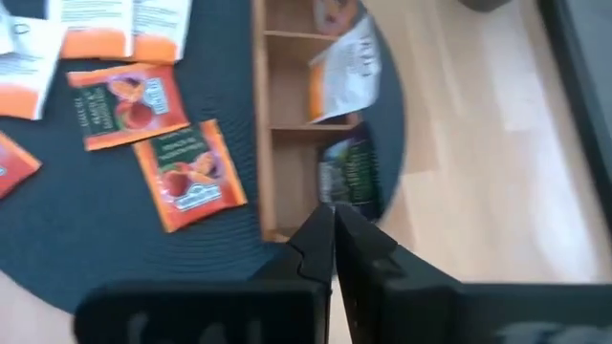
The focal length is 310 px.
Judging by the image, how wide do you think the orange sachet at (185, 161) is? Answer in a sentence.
Measured across, the orange sachet at (185, 161) comes to 0.067 meters.
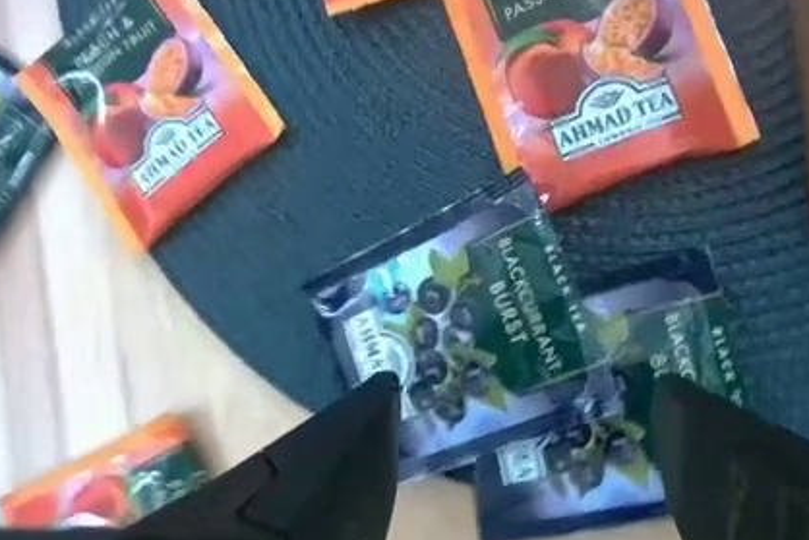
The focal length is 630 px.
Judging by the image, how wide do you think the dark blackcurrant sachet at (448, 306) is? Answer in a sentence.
Measured across, the dark blackcurrant sachet at (448, 306) comes to 0.069 meters.
